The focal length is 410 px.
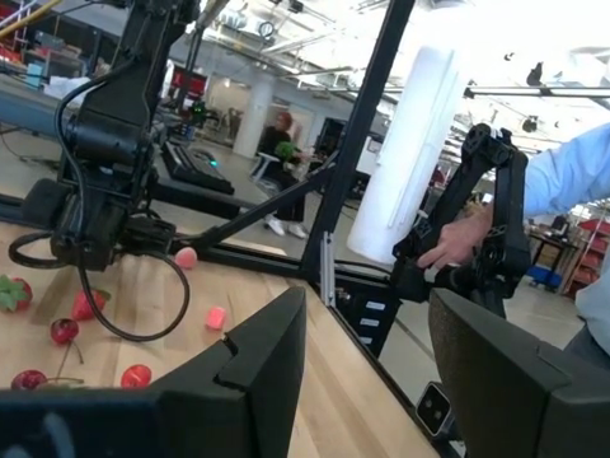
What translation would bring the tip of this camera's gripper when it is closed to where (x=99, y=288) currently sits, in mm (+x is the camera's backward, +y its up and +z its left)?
(-429, -55, 277)

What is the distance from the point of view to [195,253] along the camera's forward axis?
707 millimetres

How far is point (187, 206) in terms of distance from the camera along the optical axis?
38.56 inches

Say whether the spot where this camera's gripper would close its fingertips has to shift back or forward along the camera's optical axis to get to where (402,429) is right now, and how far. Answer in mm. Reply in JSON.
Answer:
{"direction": "forward", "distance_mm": 356}

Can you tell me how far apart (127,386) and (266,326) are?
358 mm

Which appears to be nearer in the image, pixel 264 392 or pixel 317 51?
pixel 264 392

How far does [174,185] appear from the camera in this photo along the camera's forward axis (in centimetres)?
97.6

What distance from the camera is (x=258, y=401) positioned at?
6.1 centimetres

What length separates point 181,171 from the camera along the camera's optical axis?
101.4 centimetres

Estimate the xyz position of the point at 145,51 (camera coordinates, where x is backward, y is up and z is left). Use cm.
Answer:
(-41.8, 17.6, 15.8)

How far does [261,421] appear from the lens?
0.063 m

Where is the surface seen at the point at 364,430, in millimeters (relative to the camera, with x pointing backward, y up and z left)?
(-440, -219, -64)

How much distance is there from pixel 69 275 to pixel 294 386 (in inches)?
21.62

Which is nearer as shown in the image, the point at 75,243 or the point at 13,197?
the point at 75,243

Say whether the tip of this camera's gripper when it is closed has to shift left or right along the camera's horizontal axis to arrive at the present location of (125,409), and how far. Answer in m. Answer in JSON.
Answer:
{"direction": "left", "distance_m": 0.032}

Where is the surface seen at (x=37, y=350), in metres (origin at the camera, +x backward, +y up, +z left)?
(-0.397, -0.114, 0.250)

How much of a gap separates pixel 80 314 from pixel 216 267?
0.941ft

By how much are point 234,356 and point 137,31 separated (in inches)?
17.28

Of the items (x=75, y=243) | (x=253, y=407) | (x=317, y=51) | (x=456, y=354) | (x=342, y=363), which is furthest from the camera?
(x=317, y=51)

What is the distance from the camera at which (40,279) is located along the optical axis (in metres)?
0.514

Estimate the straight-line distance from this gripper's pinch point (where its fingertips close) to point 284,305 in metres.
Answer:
0.027

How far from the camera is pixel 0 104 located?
36.64 inches

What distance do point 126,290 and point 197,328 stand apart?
11.5 centimetres

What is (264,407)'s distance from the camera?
65 mm

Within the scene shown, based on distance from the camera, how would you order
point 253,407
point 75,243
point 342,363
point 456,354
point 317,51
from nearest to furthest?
point 253,407, point 456,354, point 75,243, point 342,363, point 317,51

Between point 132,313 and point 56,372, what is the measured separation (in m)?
0.133
